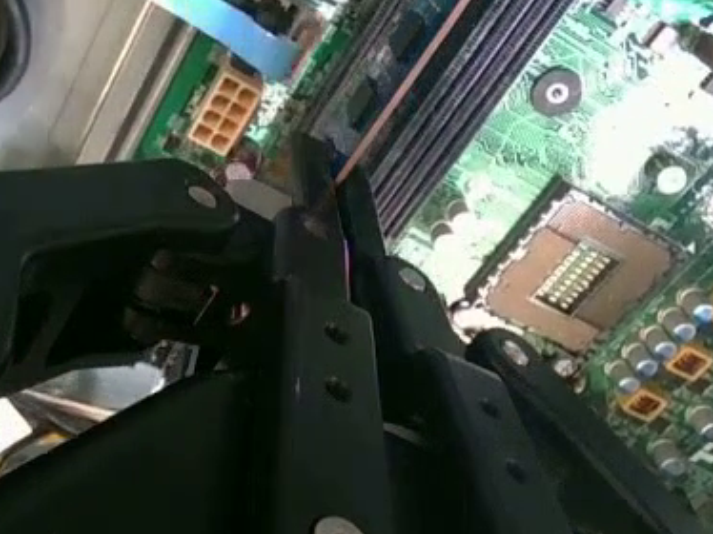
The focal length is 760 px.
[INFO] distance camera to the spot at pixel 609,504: 9.9 centimetres
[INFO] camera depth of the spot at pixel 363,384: 8.8 centimetres
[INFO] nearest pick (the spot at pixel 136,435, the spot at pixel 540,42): the spot at pixel 136,435
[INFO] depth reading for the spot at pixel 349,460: 7.5 centimetres
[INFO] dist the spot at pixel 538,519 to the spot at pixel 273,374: 3.1 centimetres
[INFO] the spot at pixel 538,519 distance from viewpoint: 7.9 centimetres
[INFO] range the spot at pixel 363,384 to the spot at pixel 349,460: 1.4 centimetres
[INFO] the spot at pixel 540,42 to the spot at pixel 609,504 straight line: 10.4 centimetres
